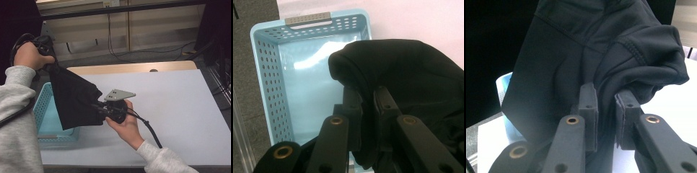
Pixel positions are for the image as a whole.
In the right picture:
the depth at the fabric located at (587,50)? A rough figure will do. Reply in plain English. -> Depth: 140mm.
Camera-to-spot at (490,158) range? A rough figure will do. Reply in plain English. -> I'd say 292mm.
Range to the spot at (519,89)? A rough figure will do. Reply in plain English. -> Estimated at 178mm.
Estimate the distance from the camera to the spot at (483,42). A rough figure will do. Reply in plain English. -> I'd say 980mm.
What's the depth to the spot at (620,21)? A rough figure will do. Reply in plain English. -> I'd estimate 130mm.
